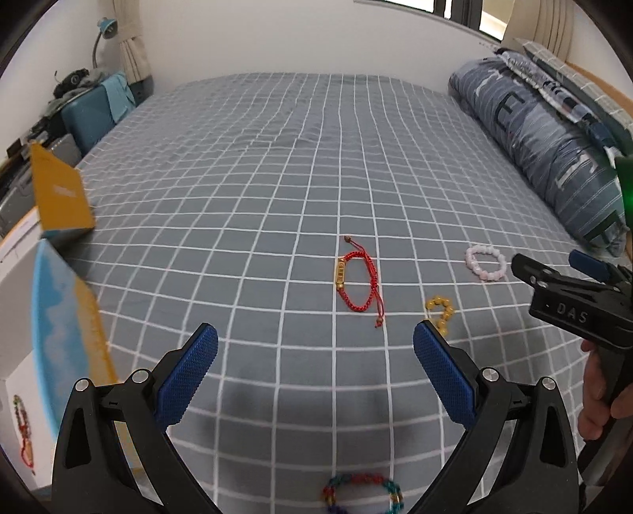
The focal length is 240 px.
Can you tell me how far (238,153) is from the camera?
45.8 cm

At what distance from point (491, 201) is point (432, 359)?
1.551 ft

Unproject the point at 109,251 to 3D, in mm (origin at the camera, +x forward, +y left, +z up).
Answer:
(271, 311, 13)

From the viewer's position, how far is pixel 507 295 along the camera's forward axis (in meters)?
0.25

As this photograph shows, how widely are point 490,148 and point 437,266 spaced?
2.175ft

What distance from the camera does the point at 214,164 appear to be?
1.409ft

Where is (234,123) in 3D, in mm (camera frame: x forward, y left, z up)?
(570, 221, 375)

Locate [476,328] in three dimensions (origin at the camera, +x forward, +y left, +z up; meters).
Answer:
(0.223, -0.182, -0.077)

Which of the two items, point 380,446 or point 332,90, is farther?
point 332,90

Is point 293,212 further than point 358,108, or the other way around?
point 358,108

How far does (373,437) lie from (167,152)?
66.7 cm

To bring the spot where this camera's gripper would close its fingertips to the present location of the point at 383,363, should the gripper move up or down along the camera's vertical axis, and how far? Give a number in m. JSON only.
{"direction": "down", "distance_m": 0.060}

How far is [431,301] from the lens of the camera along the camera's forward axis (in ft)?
0.79

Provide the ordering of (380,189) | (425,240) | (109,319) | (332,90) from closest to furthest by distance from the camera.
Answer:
1. (109,319)
2. (425,240)
3. (380,189)
4. (332,90)

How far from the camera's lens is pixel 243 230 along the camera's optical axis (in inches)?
12.08

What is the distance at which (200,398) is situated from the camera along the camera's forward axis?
174mm

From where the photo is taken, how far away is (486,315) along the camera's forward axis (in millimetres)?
233

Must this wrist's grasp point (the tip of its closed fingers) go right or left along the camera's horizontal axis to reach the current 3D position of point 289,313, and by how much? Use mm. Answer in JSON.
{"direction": "left", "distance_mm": 25}

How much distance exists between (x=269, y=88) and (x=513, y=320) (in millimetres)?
957

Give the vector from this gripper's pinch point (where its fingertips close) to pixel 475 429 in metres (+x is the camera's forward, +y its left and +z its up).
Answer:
(-0.088, -0.043, -0.010)

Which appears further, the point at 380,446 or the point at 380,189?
the point at 380,189

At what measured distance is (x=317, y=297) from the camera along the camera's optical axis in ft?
0.81

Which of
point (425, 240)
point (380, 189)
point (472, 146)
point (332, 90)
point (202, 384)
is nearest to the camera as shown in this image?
point (202, 384)

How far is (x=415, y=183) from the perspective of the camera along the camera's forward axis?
0.41 meters

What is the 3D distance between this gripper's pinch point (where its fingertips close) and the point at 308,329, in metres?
0.10

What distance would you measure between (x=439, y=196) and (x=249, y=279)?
1.147ft

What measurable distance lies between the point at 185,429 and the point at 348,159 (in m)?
0.49
